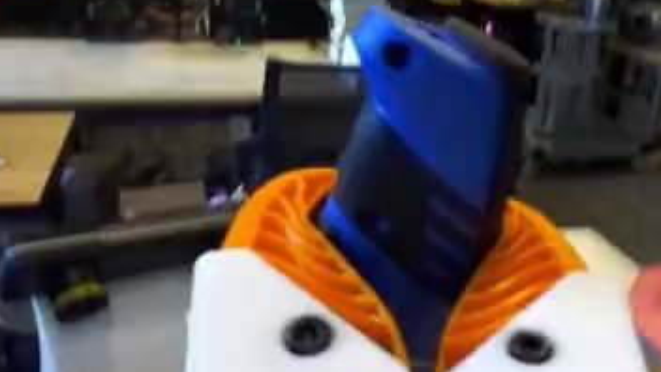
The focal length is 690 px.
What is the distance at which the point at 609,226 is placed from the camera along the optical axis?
3380 mm

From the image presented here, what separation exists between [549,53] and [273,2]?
1.91 metres

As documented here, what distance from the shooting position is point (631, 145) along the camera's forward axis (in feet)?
13.69

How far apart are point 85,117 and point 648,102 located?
3.58 metres

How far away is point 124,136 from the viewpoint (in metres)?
2.28

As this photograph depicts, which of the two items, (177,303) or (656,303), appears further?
(656,303)

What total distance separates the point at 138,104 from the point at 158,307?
1.87 m

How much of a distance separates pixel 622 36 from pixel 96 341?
4594mm

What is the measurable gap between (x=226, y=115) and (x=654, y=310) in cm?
164.3

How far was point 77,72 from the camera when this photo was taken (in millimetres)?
2288

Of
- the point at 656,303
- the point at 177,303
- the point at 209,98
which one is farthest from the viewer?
the point at 209,98

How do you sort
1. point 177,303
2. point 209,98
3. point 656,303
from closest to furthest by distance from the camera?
point 177,303 → point 656,303 → point 209,98

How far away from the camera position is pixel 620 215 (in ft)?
11.52

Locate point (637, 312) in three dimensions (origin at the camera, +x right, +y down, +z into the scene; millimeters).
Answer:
(344, 143, 743)

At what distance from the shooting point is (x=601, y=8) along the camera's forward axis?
12.930 feet

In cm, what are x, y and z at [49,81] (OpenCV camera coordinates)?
(-83.6, -31.7, 217.3)

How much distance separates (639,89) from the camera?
432.9 centimetres

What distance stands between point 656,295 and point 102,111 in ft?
5.59

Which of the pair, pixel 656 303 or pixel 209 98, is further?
pixel 209 98

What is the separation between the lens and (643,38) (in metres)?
4.23

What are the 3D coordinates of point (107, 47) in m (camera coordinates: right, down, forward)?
(-0.816, -0.516, 2.645)

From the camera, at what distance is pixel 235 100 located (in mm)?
2137
